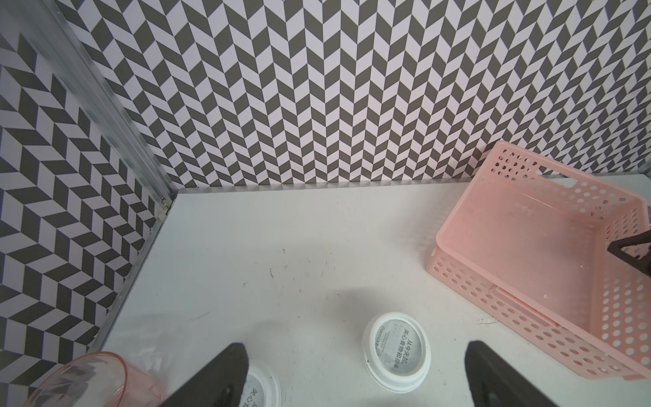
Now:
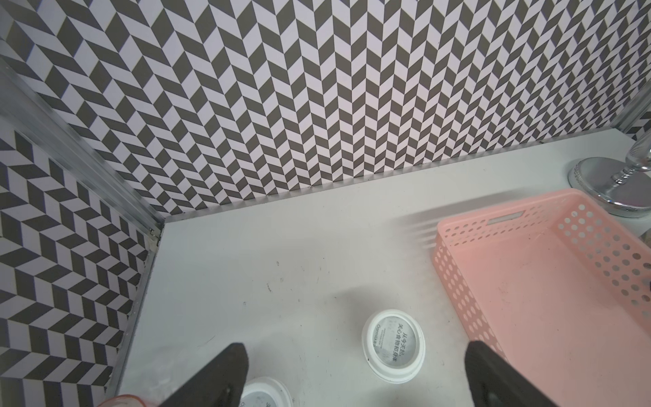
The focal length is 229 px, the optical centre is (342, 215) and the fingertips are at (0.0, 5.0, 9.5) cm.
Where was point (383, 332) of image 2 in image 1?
[386, 335]
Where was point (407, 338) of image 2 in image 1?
[412, 346]
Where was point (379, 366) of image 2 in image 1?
[380, 370]
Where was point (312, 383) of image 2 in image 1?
[303, 379]
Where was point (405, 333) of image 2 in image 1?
[410, 340]
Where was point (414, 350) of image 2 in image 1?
[418, 359]
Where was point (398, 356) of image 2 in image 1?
[400, 363]
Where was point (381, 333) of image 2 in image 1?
[384, 336]
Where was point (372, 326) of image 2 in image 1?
[376, 326]
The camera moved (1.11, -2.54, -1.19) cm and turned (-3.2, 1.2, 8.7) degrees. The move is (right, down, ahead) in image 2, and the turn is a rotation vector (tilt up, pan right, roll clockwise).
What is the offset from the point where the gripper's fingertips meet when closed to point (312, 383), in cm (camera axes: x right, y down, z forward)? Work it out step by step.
Same point in image 1: (303, 379)
Lens distortion: small, but non-square pixels can throw off triangulation
Depth by eye ≈ 29.6 cm
Right of the camera ≈ -4.1 cm
Down from the camera ≈ 20.4 cm
From the fingertips = (right, down, depth) - fingertips = (-4.1, 20.4, 29.6) - (0.0, 5.0, 9.5) = (-4.1, 15.4, 20.1) cm
Between the fingers? no
